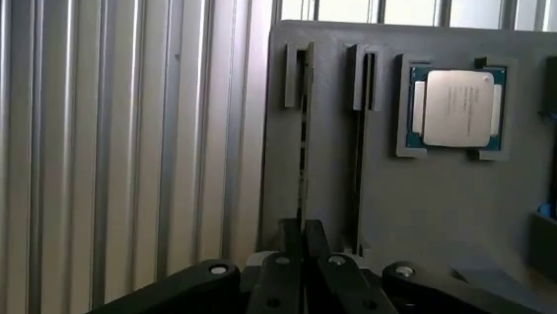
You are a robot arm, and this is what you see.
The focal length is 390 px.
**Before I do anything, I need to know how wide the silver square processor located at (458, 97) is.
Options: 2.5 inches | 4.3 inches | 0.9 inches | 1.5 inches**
1.5 inches

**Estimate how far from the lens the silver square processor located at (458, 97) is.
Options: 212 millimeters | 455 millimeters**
212 millimeters

